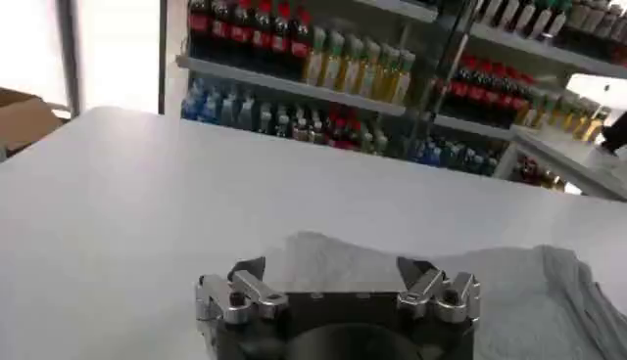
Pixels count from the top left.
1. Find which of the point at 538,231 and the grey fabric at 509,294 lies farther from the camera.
the point at 538,231
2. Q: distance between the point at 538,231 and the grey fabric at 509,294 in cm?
roughly 22.2 centimetres
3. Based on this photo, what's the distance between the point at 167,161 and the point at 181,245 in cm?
roughly 15.0 centimetres
